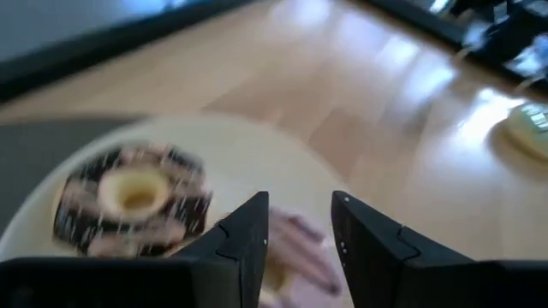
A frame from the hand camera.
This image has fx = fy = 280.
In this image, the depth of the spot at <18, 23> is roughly 27.8 cm.
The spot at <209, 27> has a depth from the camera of 33.7 cm.
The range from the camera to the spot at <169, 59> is 28.0 cm.
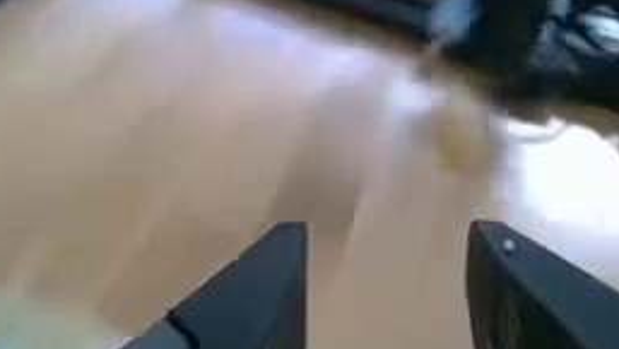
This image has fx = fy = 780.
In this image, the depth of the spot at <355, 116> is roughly 54.6 cm.
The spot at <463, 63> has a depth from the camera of 65.4 cm.
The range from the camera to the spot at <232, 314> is 7.6 cm.
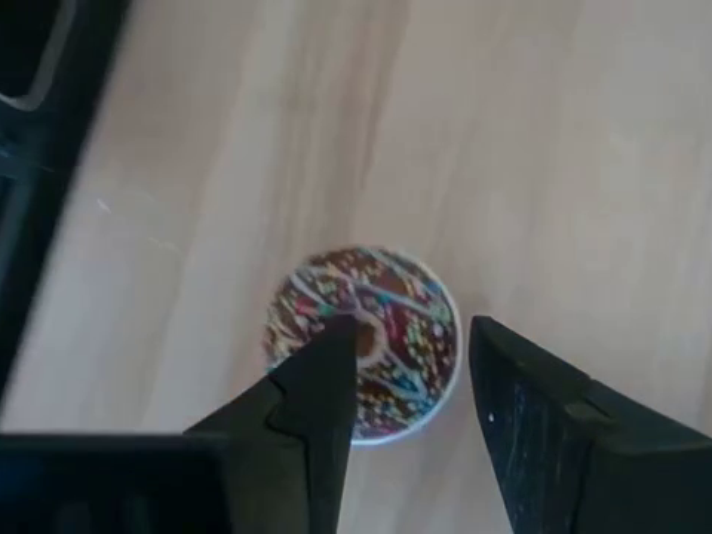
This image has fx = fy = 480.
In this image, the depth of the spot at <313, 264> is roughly 12.5 cm.
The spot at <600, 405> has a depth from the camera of 6.6 cm.
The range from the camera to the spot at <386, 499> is 12.4 cm.
